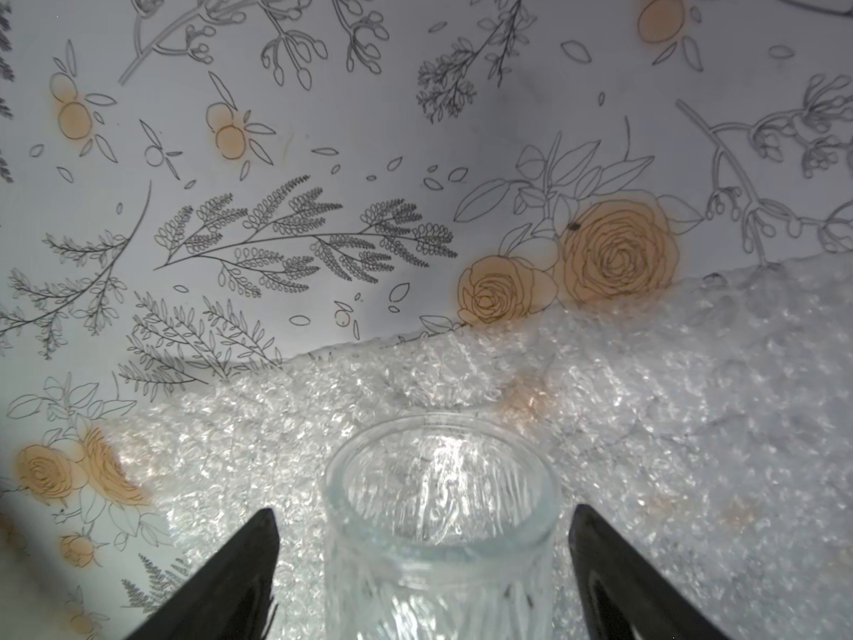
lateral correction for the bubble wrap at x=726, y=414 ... Right
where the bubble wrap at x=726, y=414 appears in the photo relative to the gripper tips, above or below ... Above
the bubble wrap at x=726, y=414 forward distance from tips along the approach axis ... 0.041 meters
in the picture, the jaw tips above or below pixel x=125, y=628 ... Above
